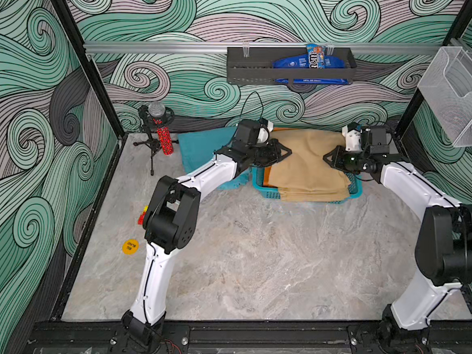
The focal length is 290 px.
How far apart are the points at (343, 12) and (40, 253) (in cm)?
112.0
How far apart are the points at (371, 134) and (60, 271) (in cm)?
97.1
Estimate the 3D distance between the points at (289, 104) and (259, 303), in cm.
73.4
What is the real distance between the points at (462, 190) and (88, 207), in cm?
125.2
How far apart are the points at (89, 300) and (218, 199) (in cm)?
46.9
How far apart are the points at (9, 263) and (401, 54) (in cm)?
128.9
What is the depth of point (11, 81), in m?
0.709
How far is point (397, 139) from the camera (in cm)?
127.1
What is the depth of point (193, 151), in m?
1.132
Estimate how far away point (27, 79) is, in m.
0.756
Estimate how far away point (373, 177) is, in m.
0.707
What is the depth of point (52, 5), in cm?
85.2
